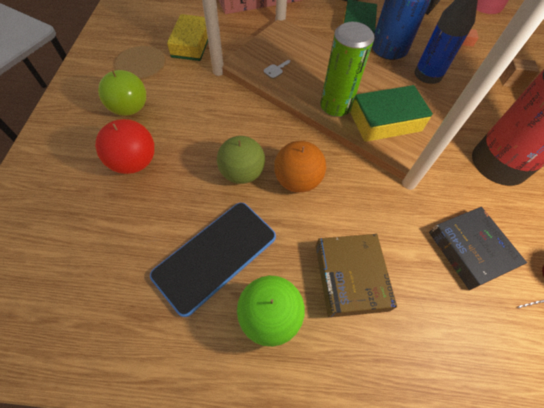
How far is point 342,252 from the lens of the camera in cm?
42.1

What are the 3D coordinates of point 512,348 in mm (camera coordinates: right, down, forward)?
(286, 172, 398)

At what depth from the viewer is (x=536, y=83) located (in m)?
0.41

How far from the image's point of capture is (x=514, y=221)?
1.581 ft

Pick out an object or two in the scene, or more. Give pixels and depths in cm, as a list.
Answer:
- key (275, 70): 59.6 cm
- block (519, 73): 59.3 cm
- sponge (389, 113): 50.4 cm

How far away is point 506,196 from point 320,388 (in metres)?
0.39

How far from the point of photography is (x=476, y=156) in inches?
20.64

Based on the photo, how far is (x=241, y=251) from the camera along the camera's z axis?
0.44 metres

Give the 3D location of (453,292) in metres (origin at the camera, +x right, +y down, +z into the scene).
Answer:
(0.233, 0.113, 0.429)

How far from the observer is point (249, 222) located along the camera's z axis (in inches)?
18.09

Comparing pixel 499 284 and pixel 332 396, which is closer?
pixel 332 396

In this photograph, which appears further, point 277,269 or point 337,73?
point 337,73

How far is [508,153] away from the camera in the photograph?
0.47 metres

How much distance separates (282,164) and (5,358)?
0.40 meters

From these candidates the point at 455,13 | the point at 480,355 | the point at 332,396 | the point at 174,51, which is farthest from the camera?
the point at 174,51

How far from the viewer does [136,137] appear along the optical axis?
1.493 feet

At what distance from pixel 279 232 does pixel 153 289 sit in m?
0.18

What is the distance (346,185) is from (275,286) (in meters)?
0.21
